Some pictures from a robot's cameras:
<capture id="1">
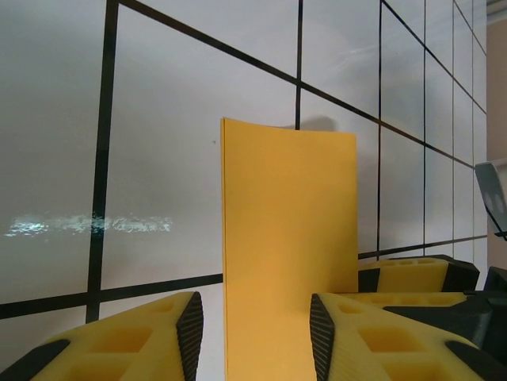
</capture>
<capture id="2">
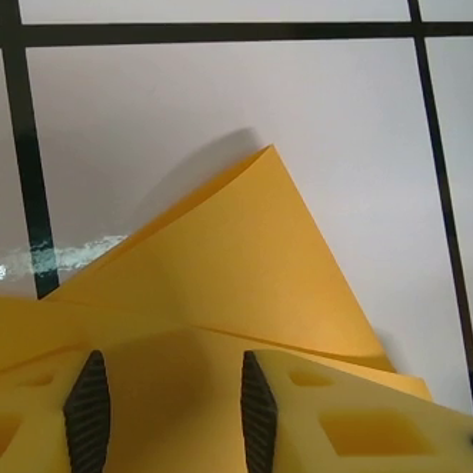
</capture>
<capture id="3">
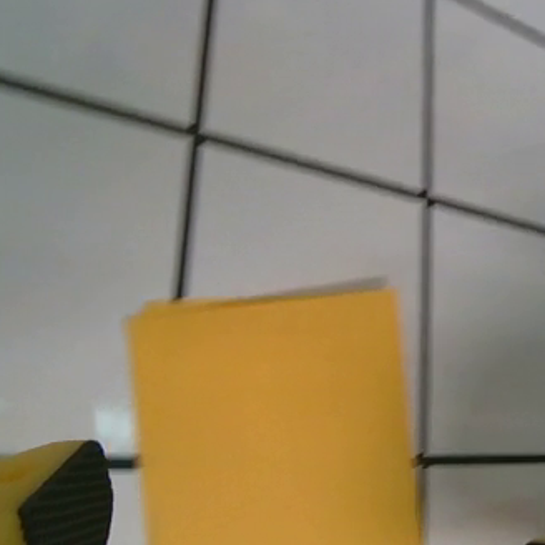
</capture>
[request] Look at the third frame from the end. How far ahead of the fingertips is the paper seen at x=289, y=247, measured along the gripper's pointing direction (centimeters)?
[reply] Roughly 6 centimetres.
